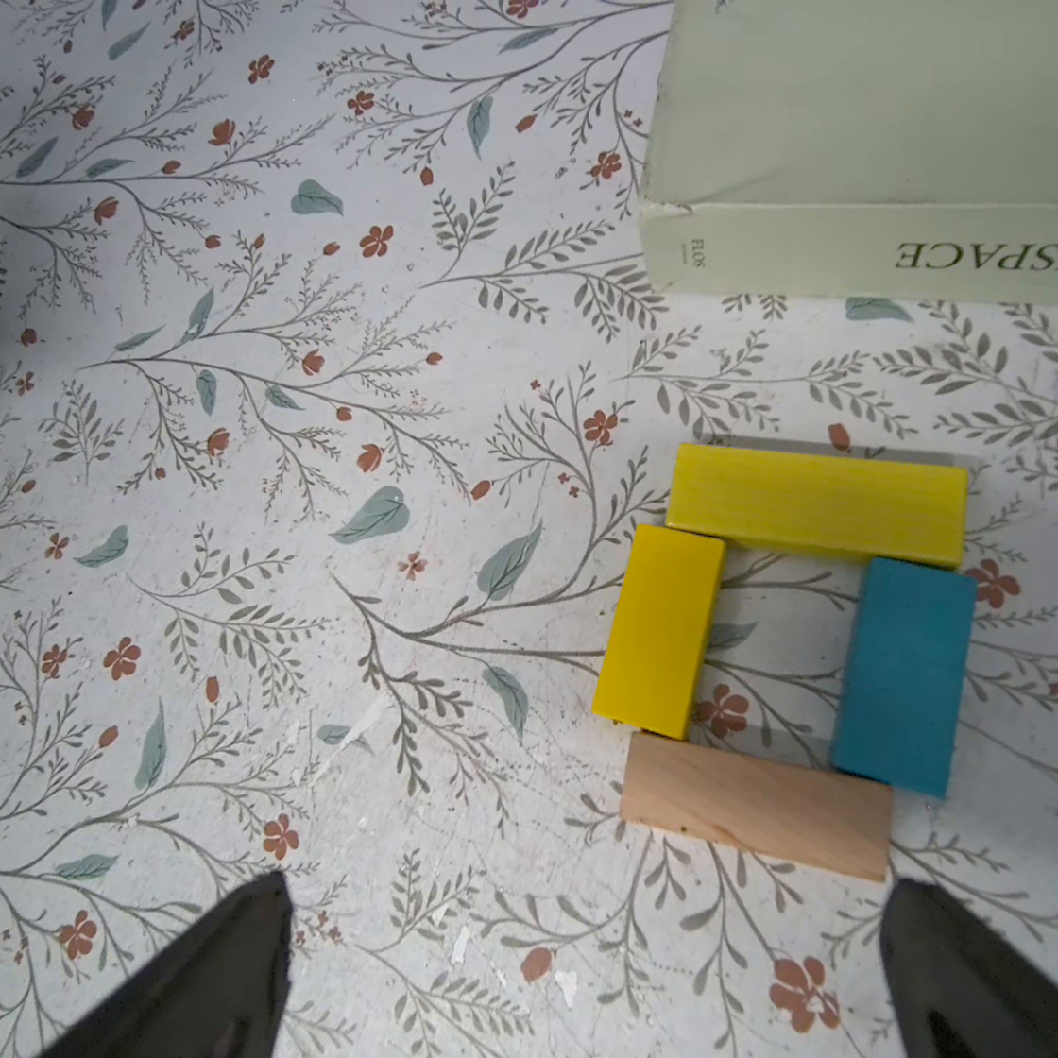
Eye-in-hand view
(1) Which side of the frame, right or left, would you cut away to lose the blue block near x=915, y=611 while keeping the yellow block near x=656, y=631?
Solution: Right.
(2) Swinging the camera left or right would put the blue block near x=915, y=611 farther from the centre of view. Which is it?
Solution: Left.
